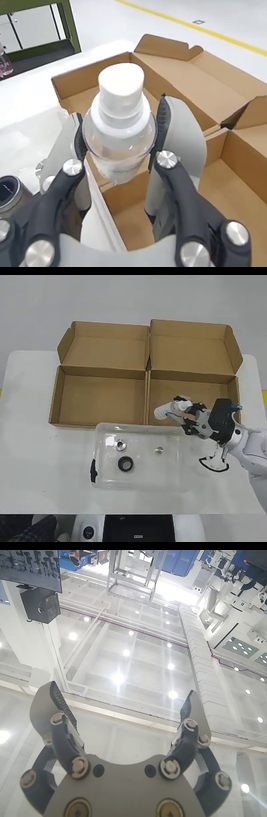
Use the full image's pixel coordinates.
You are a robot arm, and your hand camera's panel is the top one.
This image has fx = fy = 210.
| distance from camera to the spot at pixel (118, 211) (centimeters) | 31.5 |
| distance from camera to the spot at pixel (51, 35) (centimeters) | 187.8 |
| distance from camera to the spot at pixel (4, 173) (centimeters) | 37.4 |
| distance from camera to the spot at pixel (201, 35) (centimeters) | 207.2 |
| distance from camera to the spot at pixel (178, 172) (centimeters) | 8.7 |
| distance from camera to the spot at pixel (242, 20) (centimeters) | 222.0 |
